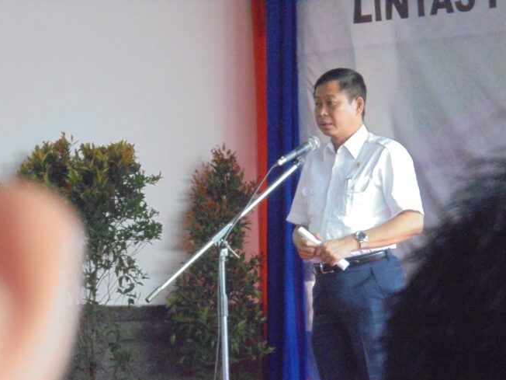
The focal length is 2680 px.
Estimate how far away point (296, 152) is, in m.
9.575
